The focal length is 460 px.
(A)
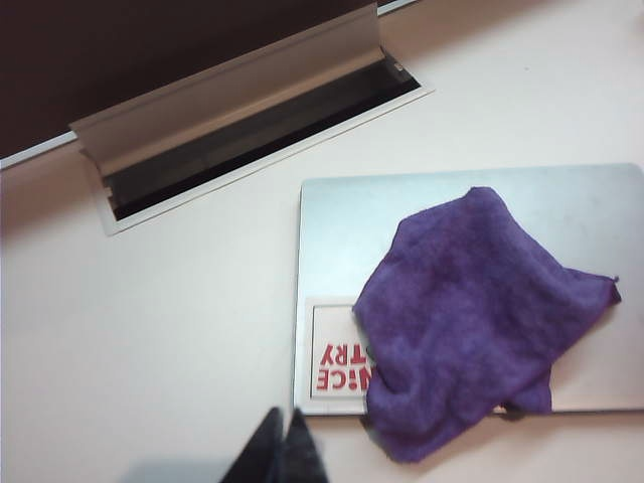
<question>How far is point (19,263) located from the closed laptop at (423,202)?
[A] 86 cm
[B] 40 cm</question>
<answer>[B]</answer>
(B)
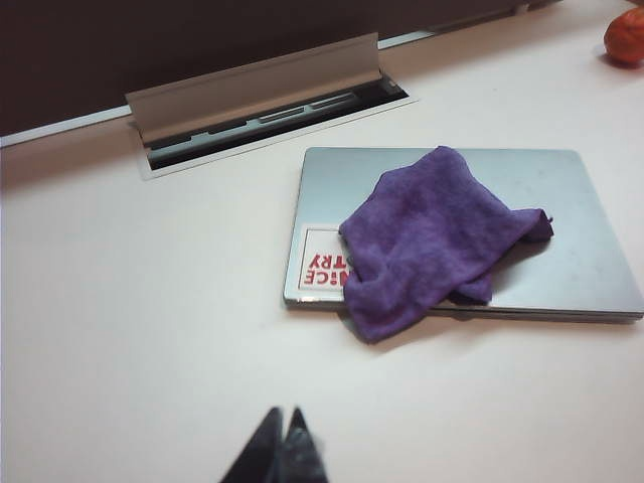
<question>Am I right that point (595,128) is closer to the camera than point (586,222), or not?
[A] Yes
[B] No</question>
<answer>[B]</answer>
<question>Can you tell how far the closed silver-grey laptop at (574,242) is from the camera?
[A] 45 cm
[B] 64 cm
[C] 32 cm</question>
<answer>[A]</answer>
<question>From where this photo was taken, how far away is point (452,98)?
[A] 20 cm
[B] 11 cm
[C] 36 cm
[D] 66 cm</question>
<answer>[D]</answer>
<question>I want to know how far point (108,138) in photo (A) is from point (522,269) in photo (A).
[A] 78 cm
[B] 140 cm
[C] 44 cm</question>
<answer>[C]</answer>
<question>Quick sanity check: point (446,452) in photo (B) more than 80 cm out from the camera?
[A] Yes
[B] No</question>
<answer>[B]</answer>
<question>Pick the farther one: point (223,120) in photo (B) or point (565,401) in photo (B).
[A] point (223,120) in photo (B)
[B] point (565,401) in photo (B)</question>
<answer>[A]</answer>
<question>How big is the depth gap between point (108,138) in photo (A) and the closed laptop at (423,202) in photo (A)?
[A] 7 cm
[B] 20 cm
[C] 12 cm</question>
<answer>[A]</answer>
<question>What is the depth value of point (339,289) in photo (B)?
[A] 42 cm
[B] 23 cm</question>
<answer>[A]</answer>
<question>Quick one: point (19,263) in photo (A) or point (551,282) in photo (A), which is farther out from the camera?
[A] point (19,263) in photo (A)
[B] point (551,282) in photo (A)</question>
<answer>[A]</answer>
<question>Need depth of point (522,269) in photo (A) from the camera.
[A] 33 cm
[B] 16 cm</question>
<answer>[A]</answer>
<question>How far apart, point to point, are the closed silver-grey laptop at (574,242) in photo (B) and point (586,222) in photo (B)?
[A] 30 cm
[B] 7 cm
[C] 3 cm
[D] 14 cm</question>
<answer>[C]</answer>
